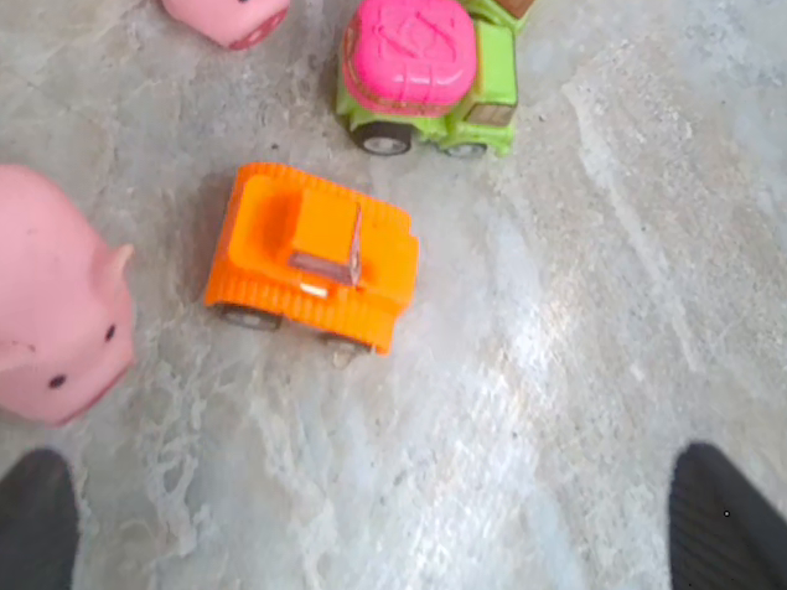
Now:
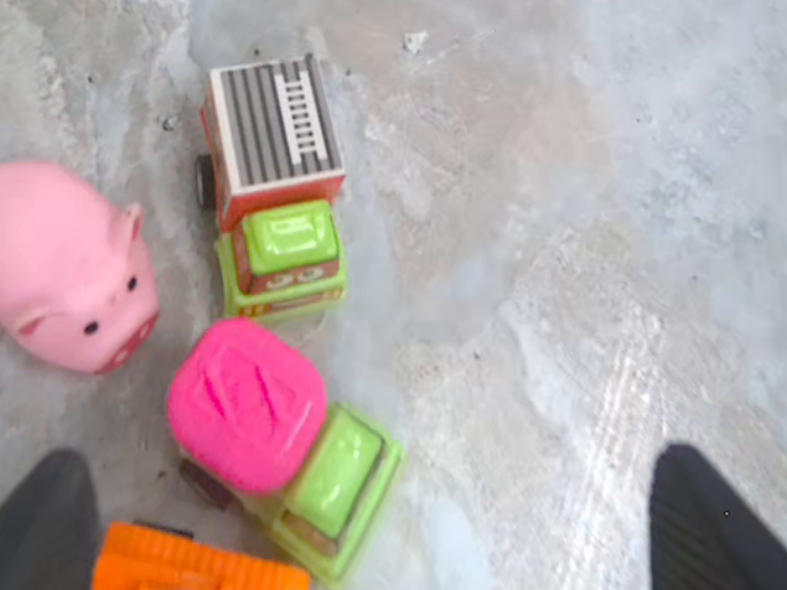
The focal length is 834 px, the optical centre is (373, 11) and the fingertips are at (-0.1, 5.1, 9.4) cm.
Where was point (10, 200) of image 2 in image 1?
out of view
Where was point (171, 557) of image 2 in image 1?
[317, 180]
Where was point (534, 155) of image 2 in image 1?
out of view
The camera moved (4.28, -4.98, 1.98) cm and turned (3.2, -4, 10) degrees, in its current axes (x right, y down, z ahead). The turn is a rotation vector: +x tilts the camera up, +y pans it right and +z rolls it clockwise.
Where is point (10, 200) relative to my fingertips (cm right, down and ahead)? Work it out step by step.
Match in image 1: out of view, so can't triangulate
Depth by eye ≈ 17.7 cm
Right of the camera ≈ -7.7 cm
Down from the camera ≈ 3.7 cm
From the fingertips = (right, down, depth) - fingertips = (-7.7, 3.7, 17.7) - (-0.1, 5.1, 9.4) = (-7.6, -1.4, 8.3) cm
Between the fingers? no
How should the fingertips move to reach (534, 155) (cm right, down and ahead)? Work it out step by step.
Match in image 1: out of view, so can't triangulate
Depth by eye ≈ 24.0 cm
Right of the camera ≈ 4.7 cm
Down from the camera ≈ 3.9 cm
From the fingertips = (right, down, depth) - fingertips = (4.7, 3.9, 24.0) - (-0.1, 5.1, 9.4) = (4.8, -1.2, 14.6) cm
Between the fingers? no
